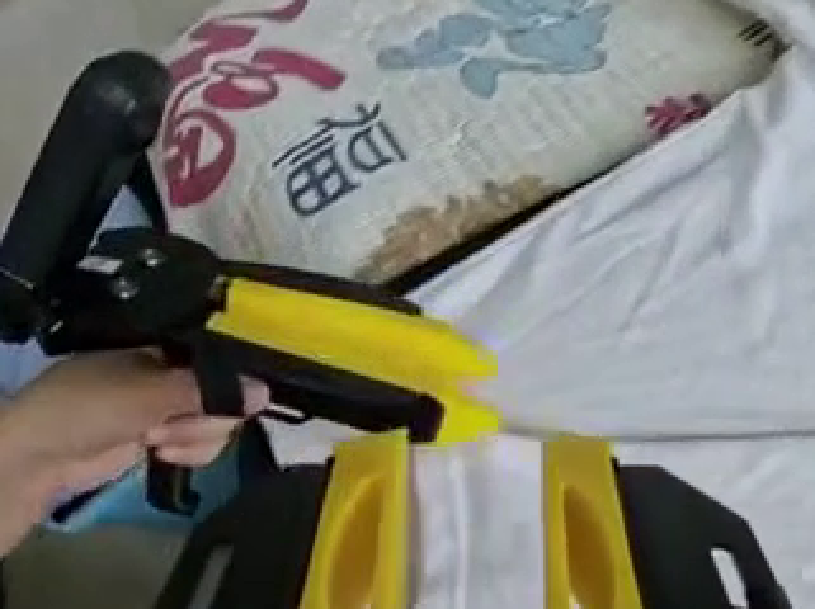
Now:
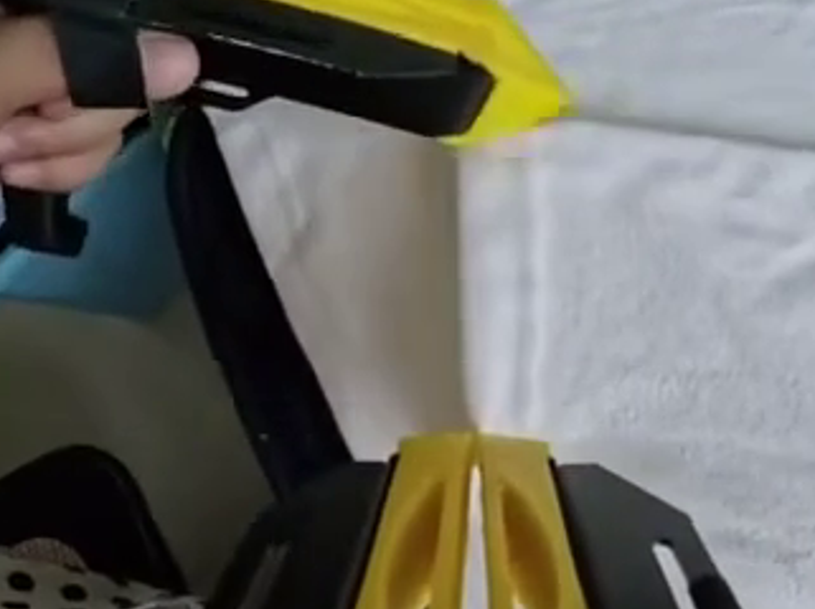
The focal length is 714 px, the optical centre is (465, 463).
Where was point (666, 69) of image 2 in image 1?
[531, 397]
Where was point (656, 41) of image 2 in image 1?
[526, 378]
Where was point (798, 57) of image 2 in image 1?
[615, 376]
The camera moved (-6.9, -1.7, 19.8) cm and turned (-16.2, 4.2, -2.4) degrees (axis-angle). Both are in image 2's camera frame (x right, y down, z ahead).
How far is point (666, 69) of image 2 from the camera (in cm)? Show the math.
Same point in image 1: (531, 397)
Lens distortion: too large to triangulate
Depth ≈ 26.9 cm
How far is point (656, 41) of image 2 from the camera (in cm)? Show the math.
Same point in image 1: (526, 378)
Lens distortion: too large to triangulate
Depth ≈ 27.1 cm
